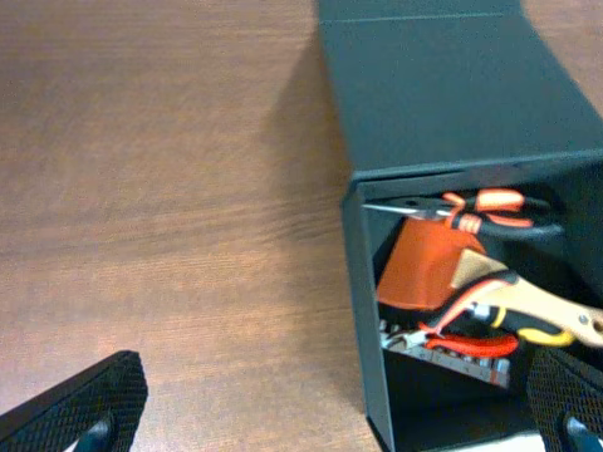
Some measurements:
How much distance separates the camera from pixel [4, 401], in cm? 33.2
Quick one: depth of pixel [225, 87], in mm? 365
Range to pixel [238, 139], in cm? 35.9
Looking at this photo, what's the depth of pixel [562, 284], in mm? 333
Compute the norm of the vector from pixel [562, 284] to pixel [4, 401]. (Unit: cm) 46.0
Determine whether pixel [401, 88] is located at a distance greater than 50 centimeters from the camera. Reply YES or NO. NO
